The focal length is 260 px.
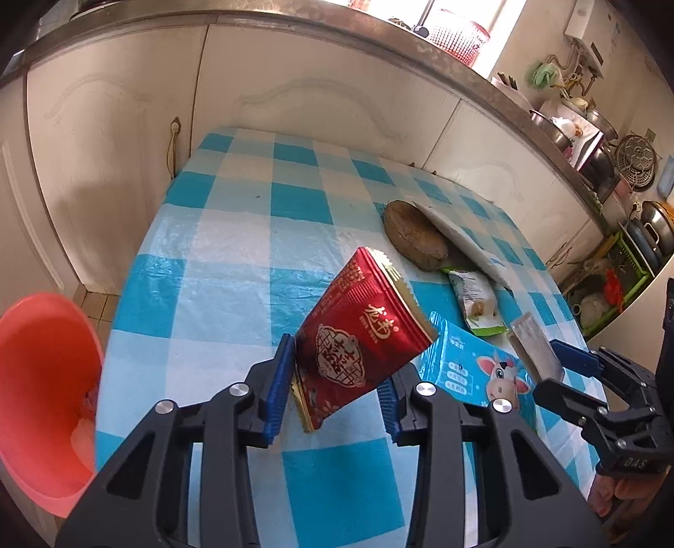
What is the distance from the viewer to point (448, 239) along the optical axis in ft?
0.796

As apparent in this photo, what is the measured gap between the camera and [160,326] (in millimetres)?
116

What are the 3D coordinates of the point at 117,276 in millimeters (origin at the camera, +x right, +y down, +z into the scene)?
(-577, 3, 514)

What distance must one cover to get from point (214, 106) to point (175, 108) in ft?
0.209

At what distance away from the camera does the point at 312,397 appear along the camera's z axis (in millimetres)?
104

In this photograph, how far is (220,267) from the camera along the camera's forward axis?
0.510ft

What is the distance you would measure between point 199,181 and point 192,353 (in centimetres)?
16.5

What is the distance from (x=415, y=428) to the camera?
6.5 cm

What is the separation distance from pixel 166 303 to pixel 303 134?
33.0 cm

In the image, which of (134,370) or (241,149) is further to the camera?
(241,149)

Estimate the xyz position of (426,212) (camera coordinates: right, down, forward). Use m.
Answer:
(0.091, -0.062, 0.236)

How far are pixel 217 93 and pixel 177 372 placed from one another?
0.361m

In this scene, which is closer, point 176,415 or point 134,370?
point 176,415

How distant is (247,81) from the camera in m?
0.269

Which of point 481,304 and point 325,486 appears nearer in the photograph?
point 325,486

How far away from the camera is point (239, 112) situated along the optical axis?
305mm

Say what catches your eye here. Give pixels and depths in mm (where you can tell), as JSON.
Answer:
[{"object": "blue-checked tabletop", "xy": [236, 269], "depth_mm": 158}, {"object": "orange plastic bin", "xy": [46, 379]}, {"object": "red foil wrapper", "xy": [362, 337], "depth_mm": 82}]

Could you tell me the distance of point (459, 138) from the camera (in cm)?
38.0
